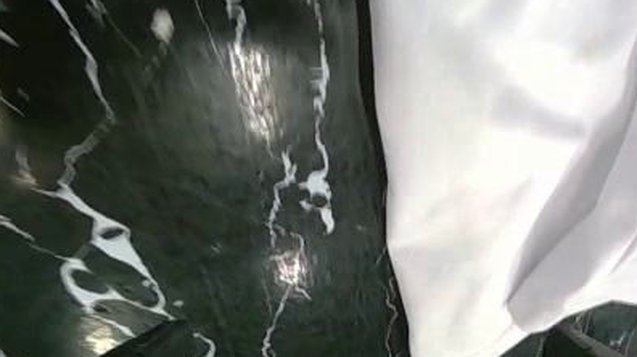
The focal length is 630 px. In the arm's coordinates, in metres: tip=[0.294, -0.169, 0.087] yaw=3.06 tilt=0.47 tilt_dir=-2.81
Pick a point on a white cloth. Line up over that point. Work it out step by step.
White cloth: at (607, 34)
Going straight down, the gripper lands at: (272, 176)
Gap right in the image ≈ 0.118 m
Gap up in the image ≈ 0.034 m
Image right, in the arm's axes = (cos(yaw), sin(yaw)) = (cos(3.06), sin(3.06)) = (-0.997, 0.082)
Image up, in the arm's axes = (-sin(yaw), cos(yaw)) = (-0.082, -0.997)
Move = gap right × image right + gap up × image up = 0.118 × (-0.997, 0.082) + 0.034 × (-0.082, -0.997) = (-0.120, -0.024) m
Goal = tip + move = (0.294, -0.169) + (-0.120, -0.024) = (0.174, -0.193) m
Distance to move = √((-0.120)² + (-0.024)²) = 0.122 m
Lined up already (within 0.02 m)? 0.122 ≥ 0.02, so no
